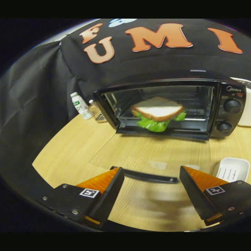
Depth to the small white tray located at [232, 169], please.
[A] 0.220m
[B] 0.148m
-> B
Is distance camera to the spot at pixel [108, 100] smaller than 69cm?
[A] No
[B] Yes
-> B
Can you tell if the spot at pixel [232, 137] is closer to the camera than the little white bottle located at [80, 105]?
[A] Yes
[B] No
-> A
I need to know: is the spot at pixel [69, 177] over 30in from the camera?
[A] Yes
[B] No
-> B
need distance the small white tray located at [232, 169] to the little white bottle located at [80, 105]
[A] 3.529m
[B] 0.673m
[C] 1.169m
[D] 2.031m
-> B
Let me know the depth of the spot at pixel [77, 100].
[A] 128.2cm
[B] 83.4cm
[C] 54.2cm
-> C
